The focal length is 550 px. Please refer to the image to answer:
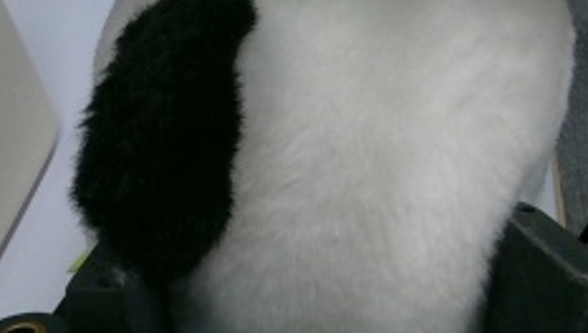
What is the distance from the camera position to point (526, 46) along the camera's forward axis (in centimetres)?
9.8

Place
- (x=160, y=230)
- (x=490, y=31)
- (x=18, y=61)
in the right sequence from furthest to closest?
(x=18, y=61) > (x=490, y=31) > (x=160, y=230)

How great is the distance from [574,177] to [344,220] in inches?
49.31

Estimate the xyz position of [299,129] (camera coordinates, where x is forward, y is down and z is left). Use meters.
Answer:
(0.091, -0.006, -0.001)

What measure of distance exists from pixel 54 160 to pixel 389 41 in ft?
0.942

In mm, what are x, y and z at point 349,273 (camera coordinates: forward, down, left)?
(90, 18, -9)

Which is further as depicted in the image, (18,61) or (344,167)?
(18,61)

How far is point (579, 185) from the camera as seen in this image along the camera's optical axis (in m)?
1.182

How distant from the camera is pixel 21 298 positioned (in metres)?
0.279

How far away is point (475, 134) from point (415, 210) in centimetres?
1.8

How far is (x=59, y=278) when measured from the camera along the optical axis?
0.939ft

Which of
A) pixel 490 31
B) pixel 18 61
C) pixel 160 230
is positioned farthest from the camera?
pixel 18 61

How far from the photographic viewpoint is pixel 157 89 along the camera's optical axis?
8.2 centimetres

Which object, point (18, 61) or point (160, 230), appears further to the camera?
point (18, 61)

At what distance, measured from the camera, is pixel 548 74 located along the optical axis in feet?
0.327

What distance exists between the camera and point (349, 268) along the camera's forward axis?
0.090m

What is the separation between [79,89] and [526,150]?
329 millimetres

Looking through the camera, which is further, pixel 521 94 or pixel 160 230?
pixel 521 94

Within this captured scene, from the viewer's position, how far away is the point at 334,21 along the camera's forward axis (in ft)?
0.308

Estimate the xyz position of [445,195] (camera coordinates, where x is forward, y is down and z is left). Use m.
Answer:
(0.087, 0.005, -0.024)

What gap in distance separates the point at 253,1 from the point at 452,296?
5.7 centimetres

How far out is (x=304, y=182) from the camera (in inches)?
3.56

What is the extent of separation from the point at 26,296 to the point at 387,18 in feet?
0.852
